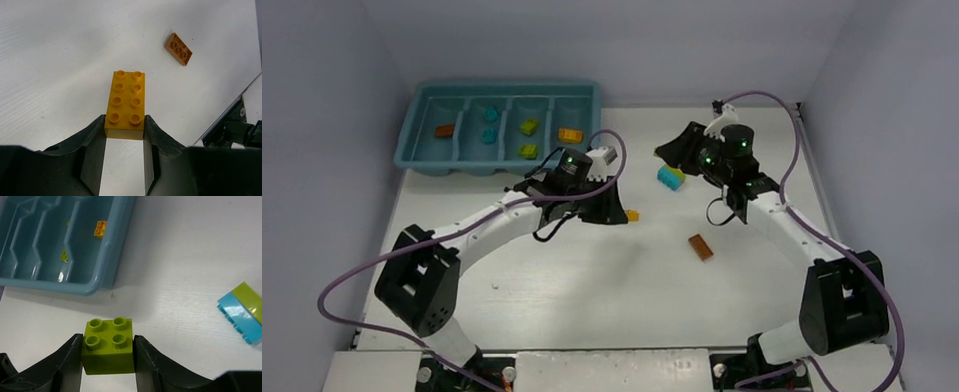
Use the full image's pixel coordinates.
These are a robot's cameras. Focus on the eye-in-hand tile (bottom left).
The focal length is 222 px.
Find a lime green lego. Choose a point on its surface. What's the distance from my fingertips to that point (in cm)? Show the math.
Where the fingertips would meet: pixel (108, 339), depth ≈ 14.9 cm
Lime green lego: pixel (107, 353), depth ≈ 12.8 cm
Ahead = object depth - fingertip depth = 12.8 - 14.9 = -2.1 cm
Right of the fingertips ≈ 0.0 cm
Down from the fingertips ≈ 0.5 cm
Straight-line distance = √(ahead² + right² + down²) = √((-2.1)² + 0.0² + 0.5²) = 2.2 cm
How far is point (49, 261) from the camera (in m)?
0.541
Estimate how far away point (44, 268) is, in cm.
53.6
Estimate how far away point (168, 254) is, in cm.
37.4
